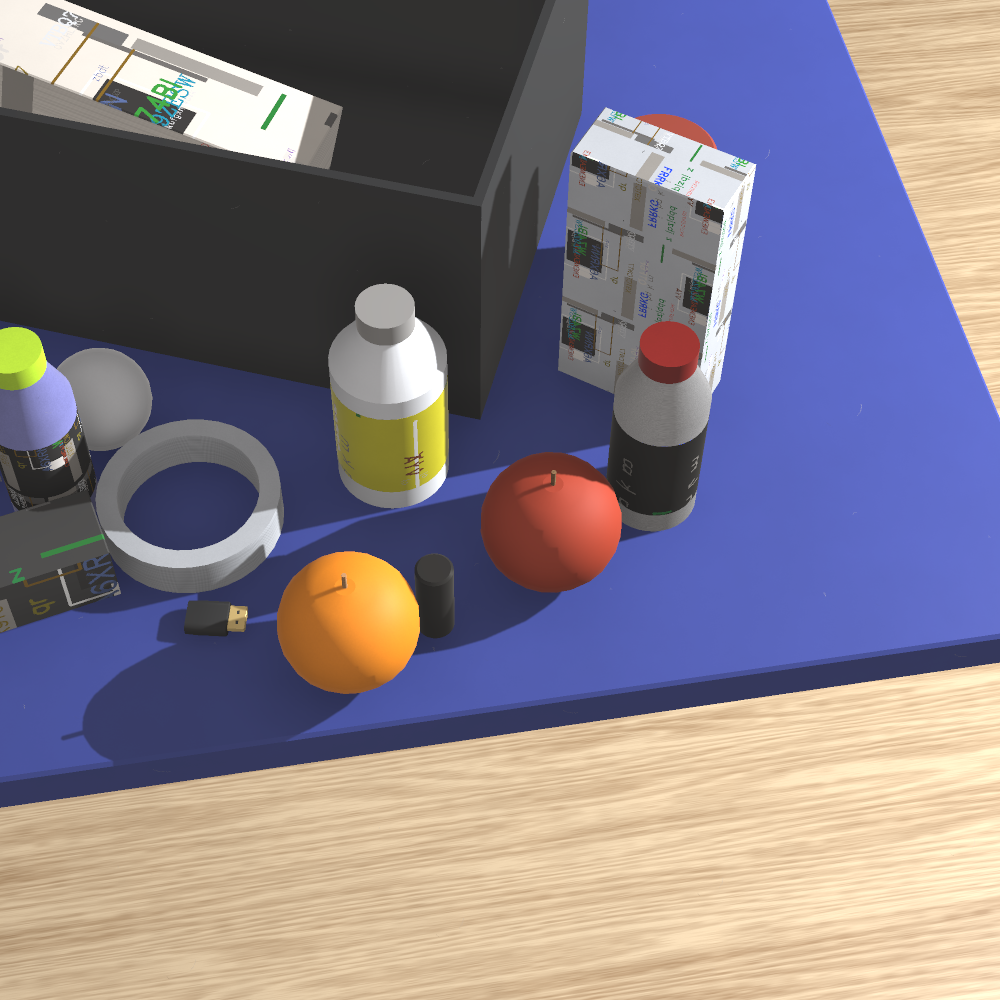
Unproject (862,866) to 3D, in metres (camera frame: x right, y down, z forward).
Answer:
(0.342, 0.346, 1.773)

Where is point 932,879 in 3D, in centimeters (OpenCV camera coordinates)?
(40.6, 35.6, 176.6)

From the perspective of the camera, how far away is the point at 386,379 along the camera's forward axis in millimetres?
951

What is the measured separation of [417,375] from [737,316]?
0.246 meters

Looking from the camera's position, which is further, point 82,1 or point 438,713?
point 82,1

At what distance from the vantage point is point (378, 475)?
1.005 meters

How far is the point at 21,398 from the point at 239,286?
147mm

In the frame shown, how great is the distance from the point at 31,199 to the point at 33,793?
316mm

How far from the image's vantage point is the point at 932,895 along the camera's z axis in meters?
1.756

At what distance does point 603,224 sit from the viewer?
0.975 metres

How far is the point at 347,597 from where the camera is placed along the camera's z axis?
91.6 centimetres

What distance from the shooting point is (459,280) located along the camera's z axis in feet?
3.200

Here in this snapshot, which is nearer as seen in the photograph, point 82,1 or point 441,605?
point 441,605

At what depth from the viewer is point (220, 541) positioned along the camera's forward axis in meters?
0.986

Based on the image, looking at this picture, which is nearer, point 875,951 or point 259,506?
point 259,506

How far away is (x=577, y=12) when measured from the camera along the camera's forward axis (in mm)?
1106

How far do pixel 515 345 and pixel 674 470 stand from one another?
163 mm
